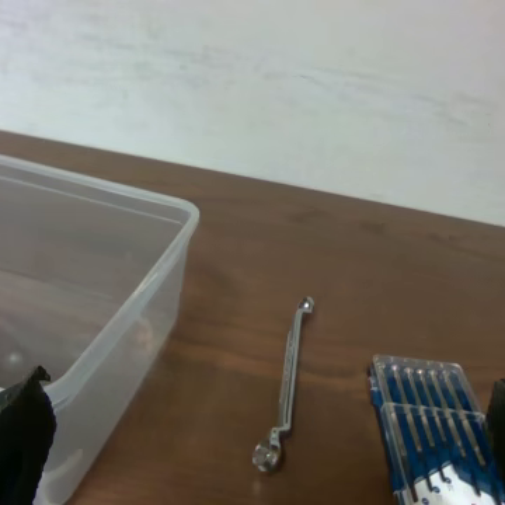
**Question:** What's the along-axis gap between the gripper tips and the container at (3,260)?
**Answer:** Roughly 27.0 centimetres ahead of the tips.

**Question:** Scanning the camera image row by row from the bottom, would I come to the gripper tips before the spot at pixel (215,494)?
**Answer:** No.

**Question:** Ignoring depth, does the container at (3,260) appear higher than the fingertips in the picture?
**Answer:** Yes.

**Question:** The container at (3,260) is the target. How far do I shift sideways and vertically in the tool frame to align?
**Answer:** Go 22.2 centimetres to the left and 9.4 centimetres down.

